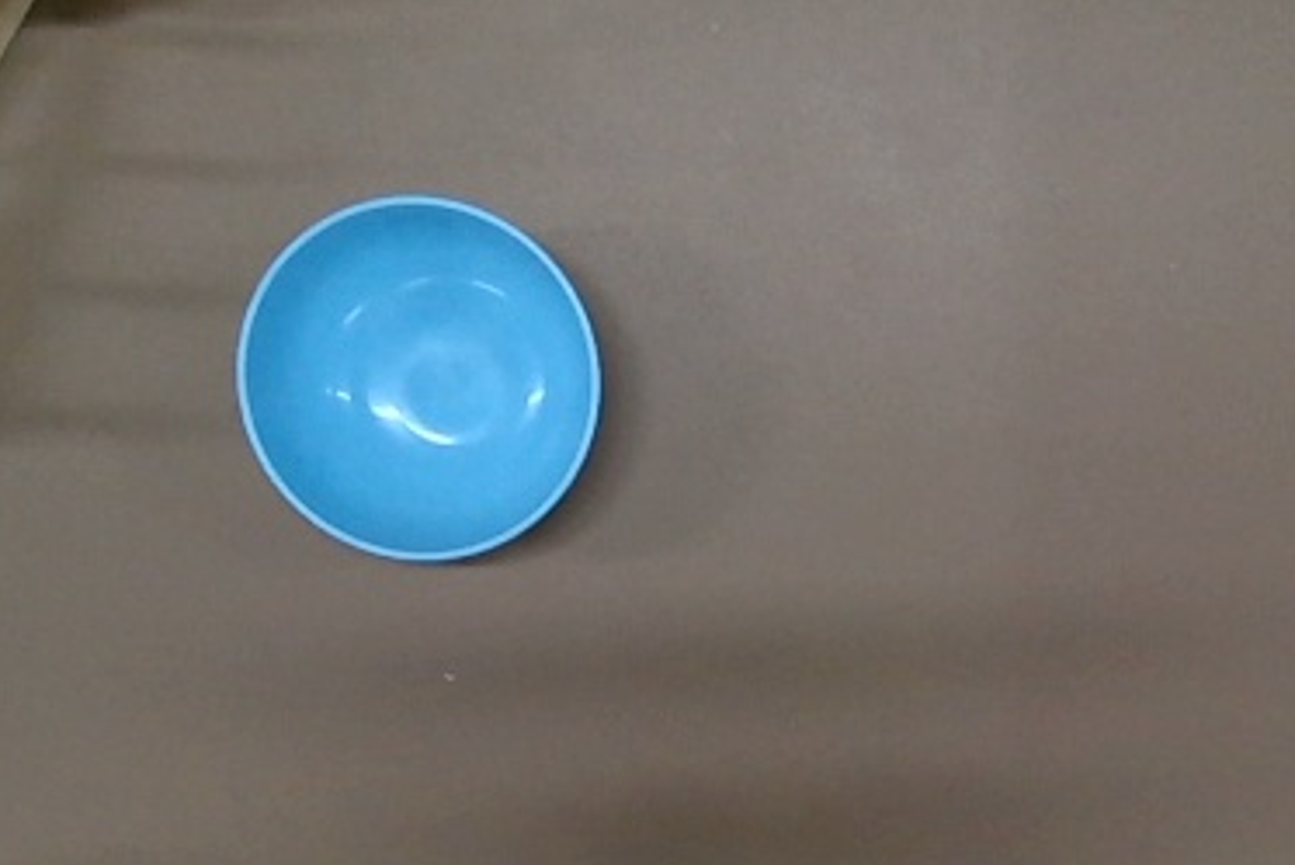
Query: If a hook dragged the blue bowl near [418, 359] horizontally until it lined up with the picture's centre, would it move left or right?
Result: right
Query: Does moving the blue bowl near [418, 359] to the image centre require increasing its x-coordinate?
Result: yes
